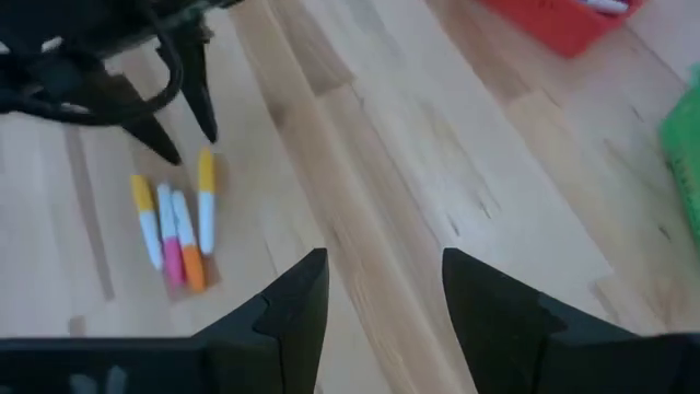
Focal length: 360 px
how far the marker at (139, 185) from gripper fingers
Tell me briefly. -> The distance from the fingertips to the marker at (139, 185) is 10.9 inches.
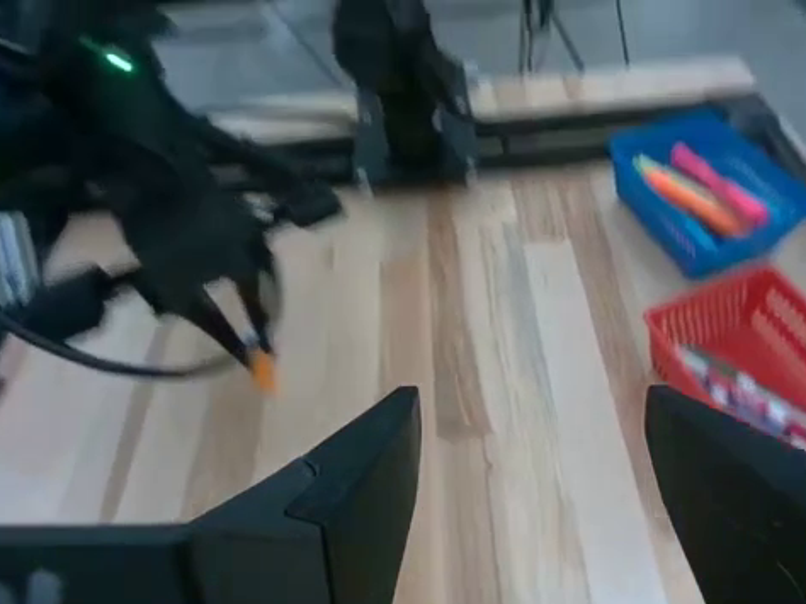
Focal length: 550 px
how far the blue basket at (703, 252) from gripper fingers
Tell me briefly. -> The distance from the fingertips to the blue basket at (703, 252) is 15.0 inches.
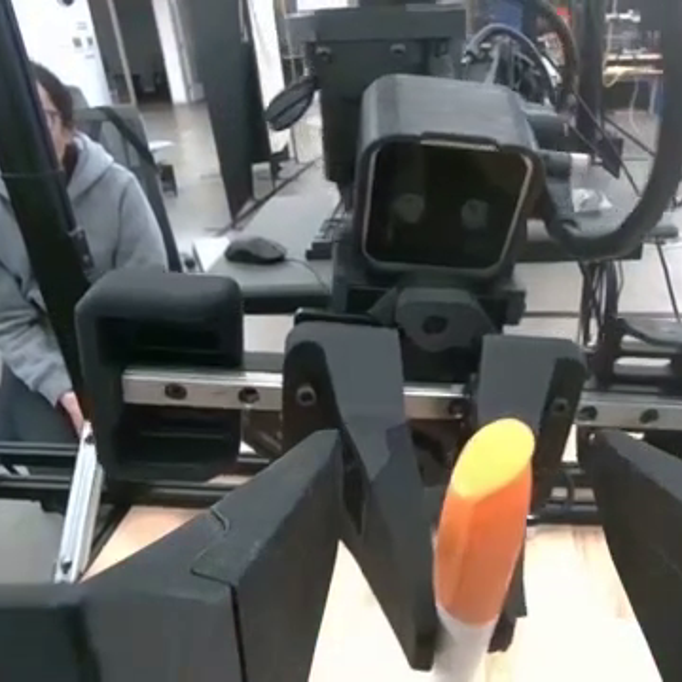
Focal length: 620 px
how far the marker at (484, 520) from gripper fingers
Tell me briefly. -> The distance from the fingertips to the marker at (484, 520) is 0.7 inches.
